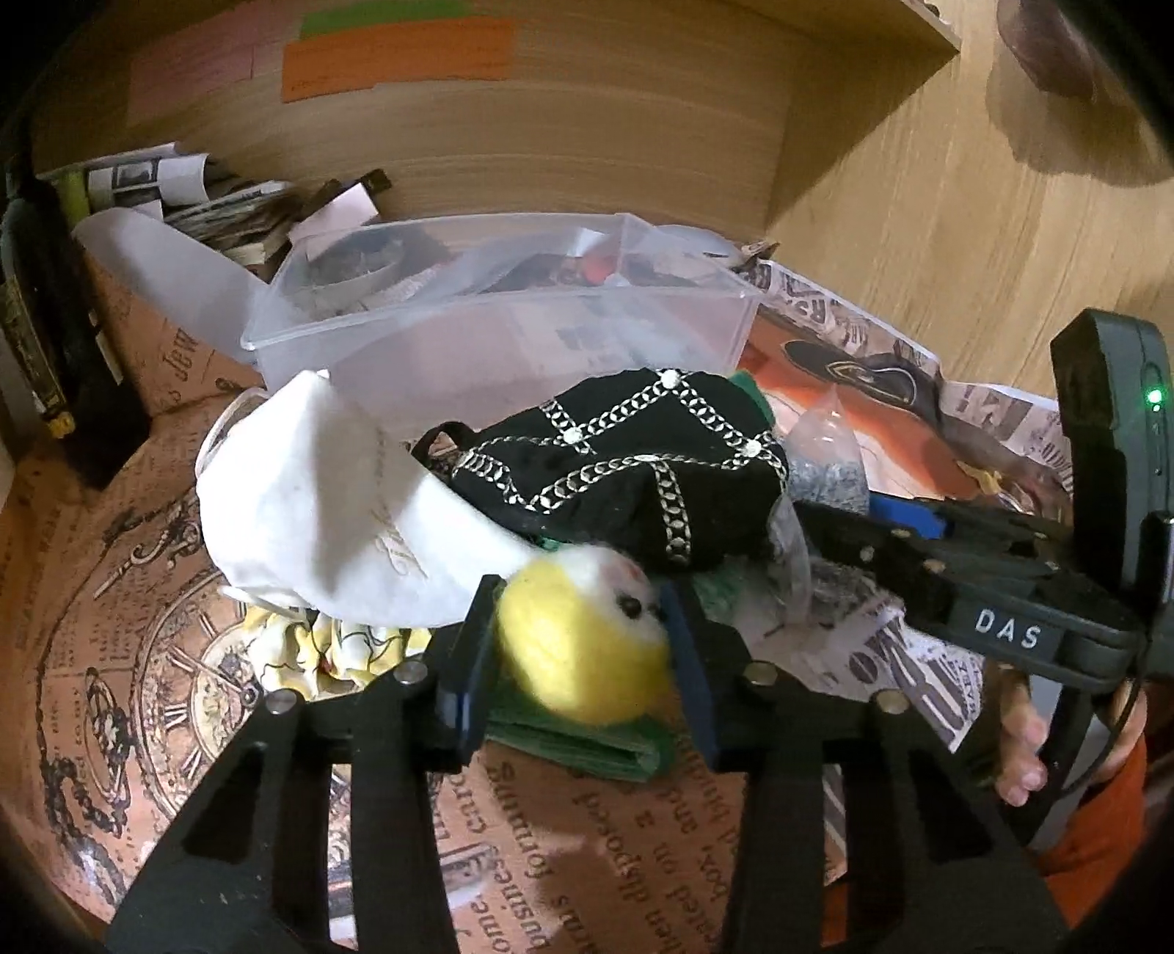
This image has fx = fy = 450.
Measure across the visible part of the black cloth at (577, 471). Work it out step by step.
Real size ≈ 12.0 cm
Opposite edges: (450, 475), (785, 467)
Apparent size = √((785 - 450)² + (475 - 467)²) = 335 px
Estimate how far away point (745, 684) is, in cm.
7.1
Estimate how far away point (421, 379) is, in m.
0.187
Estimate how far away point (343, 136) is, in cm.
26.6
